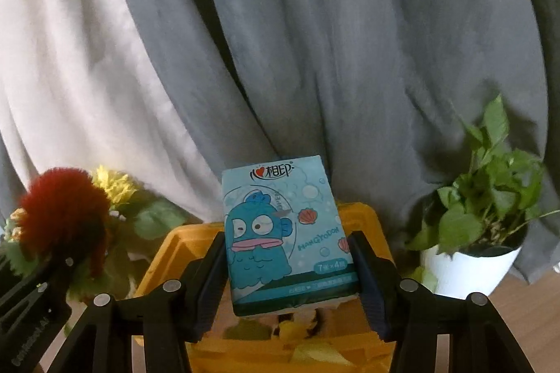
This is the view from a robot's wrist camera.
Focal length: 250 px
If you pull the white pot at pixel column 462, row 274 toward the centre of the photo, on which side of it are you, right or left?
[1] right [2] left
2
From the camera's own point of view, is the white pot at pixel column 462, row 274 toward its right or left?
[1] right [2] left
1
